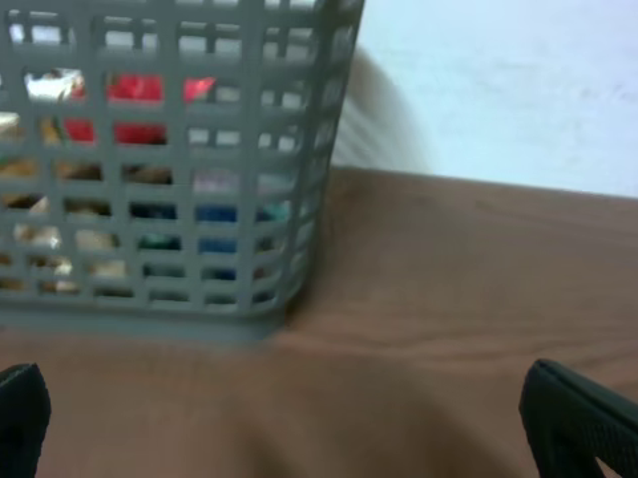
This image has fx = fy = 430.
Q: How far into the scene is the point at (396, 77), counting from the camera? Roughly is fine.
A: 541 mm
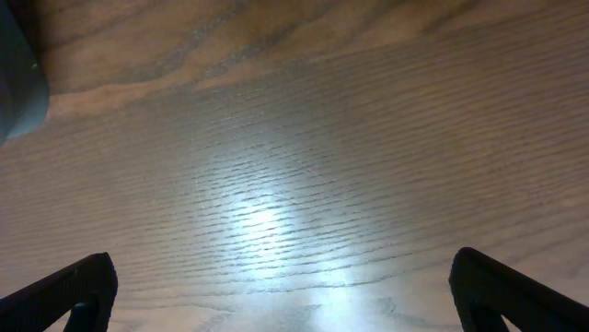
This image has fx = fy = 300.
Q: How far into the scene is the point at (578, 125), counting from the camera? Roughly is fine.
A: 174 mm
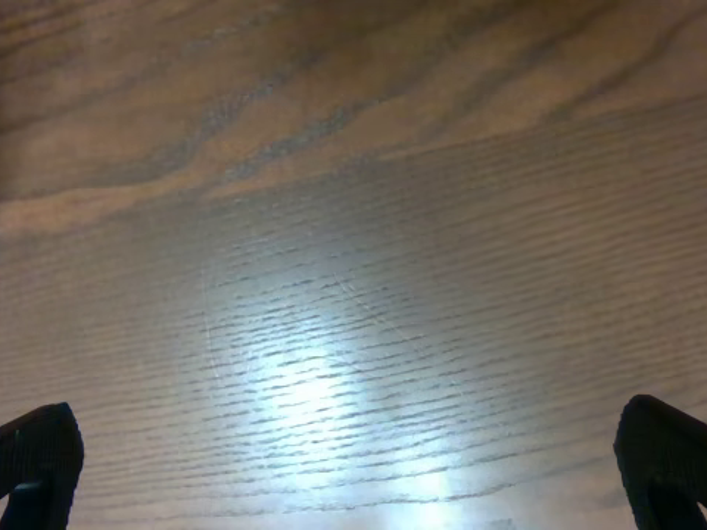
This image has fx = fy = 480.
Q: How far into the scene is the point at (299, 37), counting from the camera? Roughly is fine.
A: 182 mm
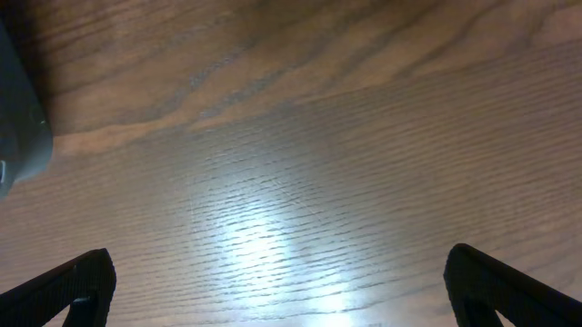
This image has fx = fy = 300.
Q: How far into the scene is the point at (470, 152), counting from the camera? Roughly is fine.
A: 190 mm
